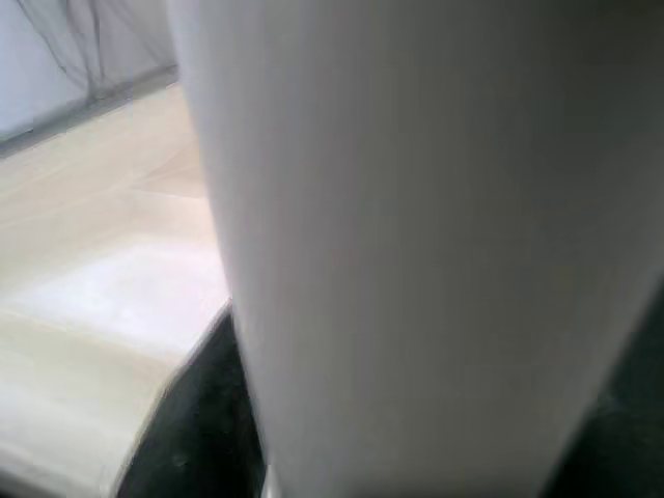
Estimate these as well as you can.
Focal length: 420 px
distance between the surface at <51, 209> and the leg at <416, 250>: 312mm
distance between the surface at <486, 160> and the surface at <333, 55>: 18mm
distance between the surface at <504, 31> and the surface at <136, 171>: 336mm
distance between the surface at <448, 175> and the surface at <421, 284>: 13mm
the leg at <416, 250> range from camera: 47mm
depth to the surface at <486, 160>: 42mm
